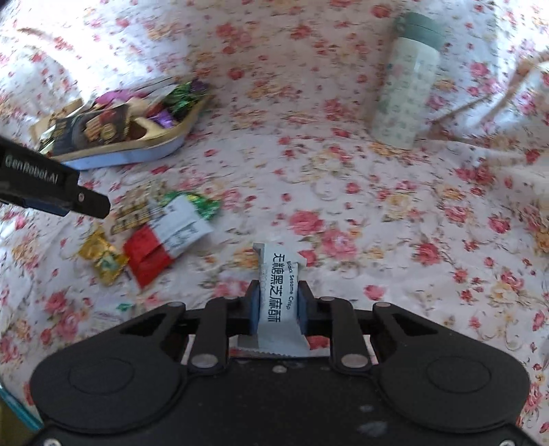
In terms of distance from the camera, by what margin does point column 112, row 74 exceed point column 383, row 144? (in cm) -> Roughly 4.8 centimetres farther from the camera.
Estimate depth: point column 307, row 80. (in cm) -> Estimated at 35.4 centimetres.
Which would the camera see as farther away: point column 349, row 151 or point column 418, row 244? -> Looks like point column 349, row 151.
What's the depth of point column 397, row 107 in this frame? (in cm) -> Maybe 27.7 centimetres.
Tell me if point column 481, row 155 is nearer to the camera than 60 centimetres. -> Yes.
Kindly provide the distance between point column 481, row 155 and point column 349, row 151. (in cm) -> That's roughly 17.4 centimetres.
